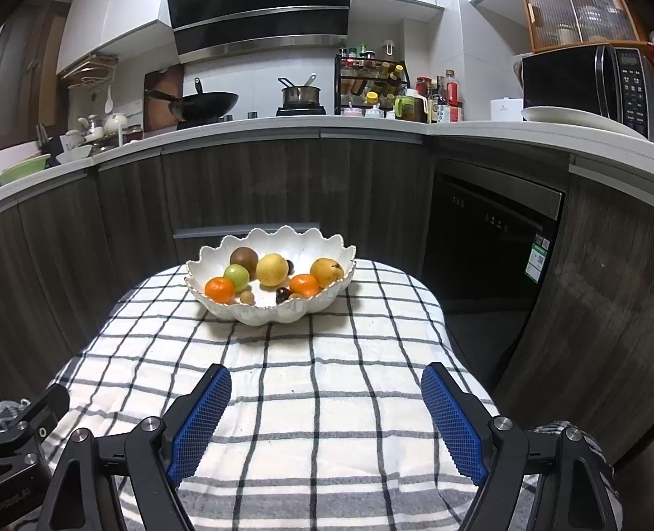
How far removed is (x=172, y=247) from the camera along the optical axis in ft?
3.323

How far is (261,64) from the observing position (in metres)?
1.176

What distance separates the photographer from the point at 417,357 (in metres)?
0.331

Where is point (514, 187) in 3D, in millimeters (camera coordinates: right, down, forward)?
(386, -169, 467)

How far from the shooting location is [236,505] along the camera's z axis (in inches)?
6.11

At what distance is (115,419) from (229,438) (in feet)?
0.482

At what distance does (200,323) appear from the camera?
0.395m

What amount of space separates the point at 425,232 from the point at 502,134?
1.929ft

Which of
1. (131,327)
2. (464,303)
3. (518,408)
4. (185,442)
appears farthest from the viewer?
(464,303)

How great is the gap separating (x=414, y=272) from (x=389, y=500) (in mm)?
1000

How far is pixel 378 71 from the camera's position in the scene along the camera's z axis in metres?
1.069

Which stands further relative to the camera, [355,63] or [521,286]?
[355,63]

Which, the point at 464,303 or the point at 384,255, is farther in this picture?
the point at 384,255

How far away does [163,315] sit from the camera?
40.7 centimetres

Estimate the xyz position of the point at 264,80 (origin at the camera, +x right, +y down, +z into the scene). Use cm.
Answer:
(-32.7, -99.1, 121.7)

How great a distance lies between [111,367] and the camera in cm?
28.4

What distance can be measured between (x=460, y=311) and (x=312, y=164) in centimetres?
67.1

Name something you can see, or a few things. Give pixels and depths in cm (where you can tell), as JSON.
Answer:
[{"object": "checked cloth", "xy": [321, 376], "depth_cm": 30.7}, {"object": "white scalloped bowl", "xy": [272, 315], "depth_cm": 34.7}, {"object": "microwave", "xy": [593, 82]}, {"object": "dishwasher", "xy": [489, 235], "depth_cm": 58.5}]
